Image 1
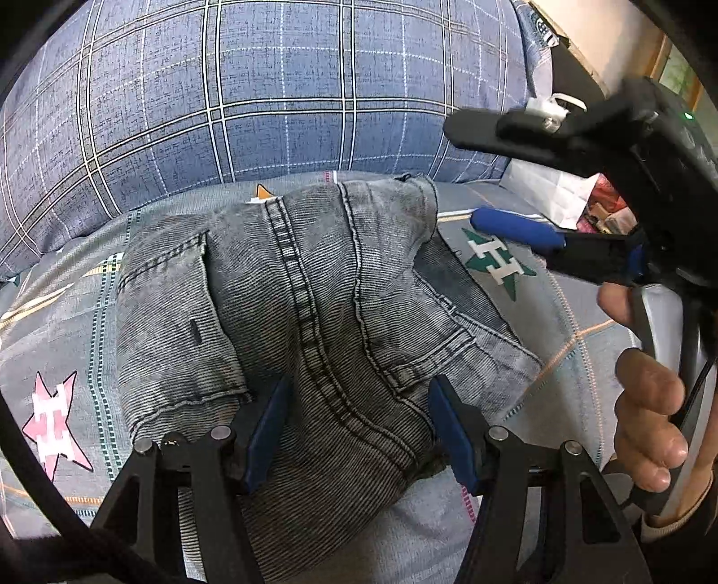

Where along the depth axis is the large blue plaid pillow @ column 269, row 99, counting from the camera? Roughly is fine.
The camera is 8 inches from the large blue plaid pillow @ column 269, row 99.

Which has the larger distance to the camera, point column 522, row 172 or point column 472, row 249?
Point column 522, row 172, I'd say.

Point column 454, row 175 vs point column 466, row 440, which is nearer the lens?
Point column 466, row 440 is the nearer one.

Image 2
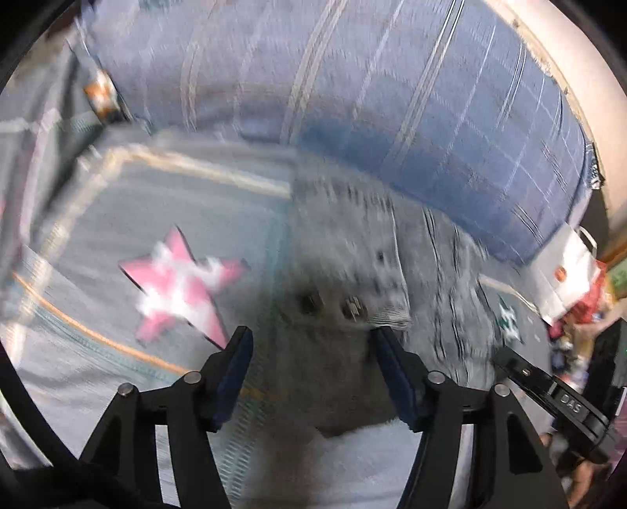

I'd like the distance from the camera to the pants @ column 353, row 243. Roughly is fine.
The depth is 10 inches.

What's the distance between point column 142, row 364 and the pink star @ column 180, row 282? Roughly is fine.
Around 3 inches, point to point.

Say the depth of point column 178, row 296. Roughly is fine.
6 inches, roughly.

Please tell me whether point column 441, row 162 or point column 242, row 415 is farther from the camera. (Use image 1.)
My answer is point column 441, row 162.

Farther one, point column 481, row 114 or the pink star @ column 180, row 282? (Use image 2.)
Point column 481, row 114 is more distant.

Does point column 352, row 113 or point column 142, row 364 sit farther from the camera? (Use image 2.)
Point column 352, row 113 sits farther back.

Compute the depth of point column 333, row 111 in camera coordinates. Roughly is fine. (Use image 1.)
10 inches from the camera.

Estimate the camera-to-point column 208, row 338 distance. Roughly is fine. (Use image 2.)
Looks like 6 inches.

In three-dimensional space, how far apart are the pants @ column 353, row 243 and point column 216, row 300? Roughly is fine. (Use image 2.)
Looks like 6 inches.

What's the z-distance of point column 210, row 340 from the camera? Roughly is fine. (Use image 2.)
Roughly 6 inches from the viewpoint.

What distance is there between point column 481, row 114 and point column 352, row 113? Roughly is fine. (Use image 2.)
Estimated: 9 inches.

